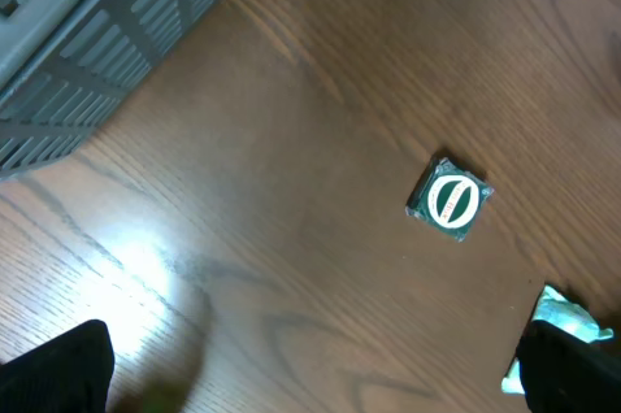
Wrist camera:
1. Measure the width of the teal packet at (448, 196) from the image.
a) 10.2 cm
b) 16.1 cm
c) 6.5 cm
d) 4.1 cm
c
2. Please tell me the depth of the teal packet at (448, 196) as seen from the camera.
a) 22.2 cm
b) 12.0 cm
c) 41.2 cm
c
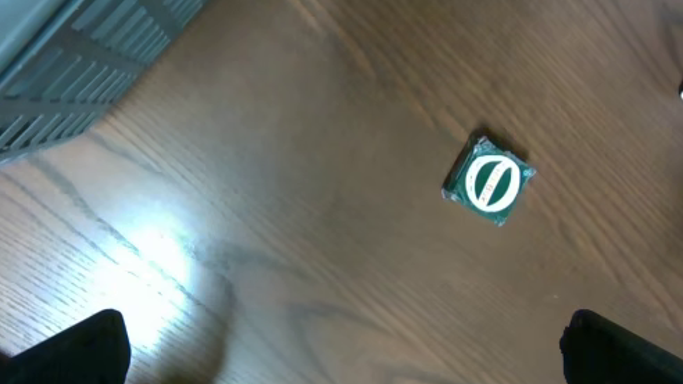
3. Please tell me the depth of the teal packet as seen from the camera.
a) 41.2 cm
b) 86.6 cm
a
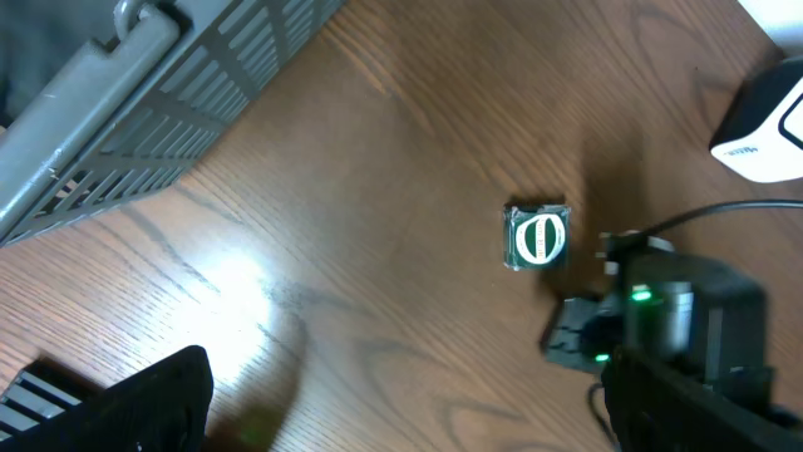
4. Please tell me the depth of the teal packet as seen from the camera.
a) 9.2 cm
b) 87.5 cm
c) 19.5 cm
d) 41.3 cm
d
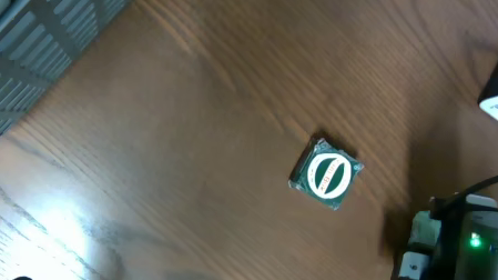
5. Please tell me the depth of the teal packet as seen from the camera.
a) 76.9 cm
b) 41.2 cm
b
